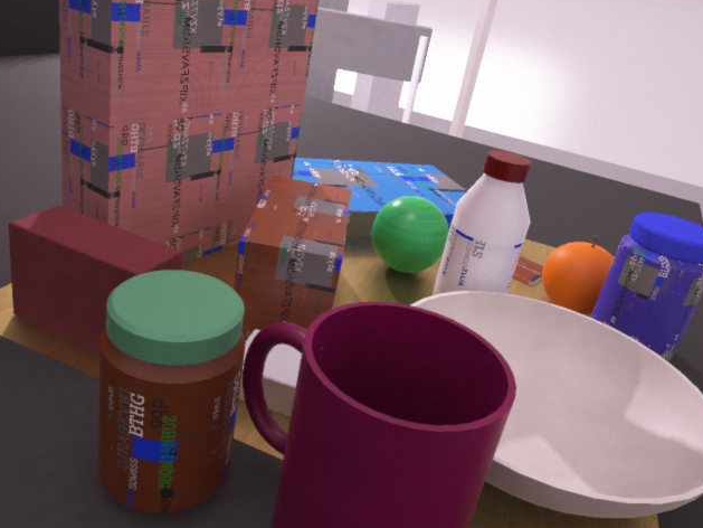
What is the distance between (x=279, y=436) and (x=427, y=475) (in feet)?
0.33

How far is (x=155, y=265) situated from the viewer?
349 millimetres

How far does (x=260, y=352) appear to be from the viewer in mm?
287

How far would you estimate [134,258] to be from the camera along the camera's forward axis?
13.83 inches

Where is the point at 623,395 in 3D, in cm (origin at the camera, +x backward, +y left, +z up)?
(-40.6, -17.2, -8.3)

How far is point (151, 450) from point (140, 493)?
0.086ft

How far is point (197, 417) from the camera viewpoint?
25.7 cm

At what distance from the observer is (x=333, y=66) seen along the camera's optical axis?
80.99 inches

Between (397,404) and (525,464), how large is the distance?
0.10m

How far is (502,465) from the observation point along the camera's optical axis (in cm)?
28.6

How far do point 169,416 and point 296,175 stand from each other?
0.43 meters

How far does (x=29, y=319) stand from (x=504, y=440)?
0.987 feet

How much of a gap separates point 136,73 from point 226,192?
13.6 cm

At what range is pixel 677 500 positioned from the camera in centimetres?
28.7

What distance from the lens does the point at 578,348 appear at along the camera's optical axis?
0.43m

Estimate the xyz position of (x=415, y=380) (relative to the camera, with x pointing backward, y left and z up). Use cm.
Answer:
(-29.9, -3.0, -5.5)

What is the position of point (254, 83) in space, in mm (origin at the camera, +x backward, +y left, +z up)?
(-478, 76, 141)

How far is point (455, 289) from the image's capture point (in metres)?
0.45
